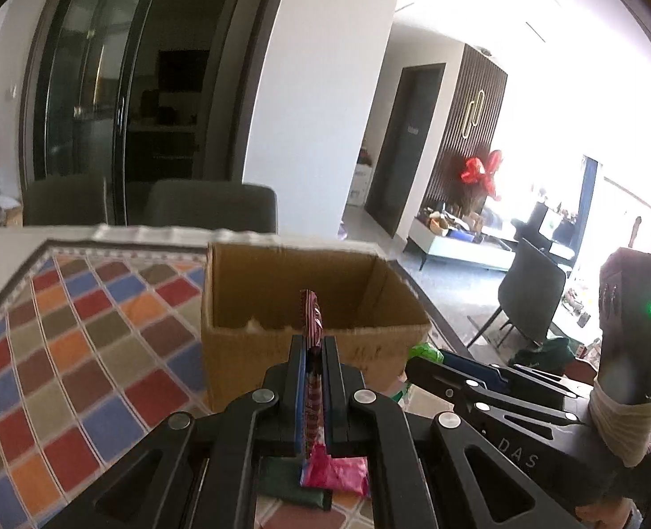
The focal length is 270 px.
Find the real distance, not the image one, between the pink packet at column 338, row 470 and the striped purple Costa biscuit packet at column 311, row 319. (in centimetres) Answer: Just about 21.5 cm.
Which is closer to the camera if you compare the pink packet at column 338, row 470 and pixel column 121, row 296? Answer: The pink packet at column 338, row 470, it seems.
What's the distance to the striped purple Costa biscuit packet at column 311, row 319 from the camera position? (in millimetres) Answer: 126 mm.
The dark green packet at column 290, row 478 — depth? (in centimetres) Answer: Its depth is about 21.7 cm.
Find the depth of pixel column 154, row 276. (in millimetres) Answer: Looks like 453 mm.
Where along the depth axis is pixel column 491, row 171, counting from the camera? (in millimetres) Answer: The camera is 2370 mm from pixel column 491, row 171.
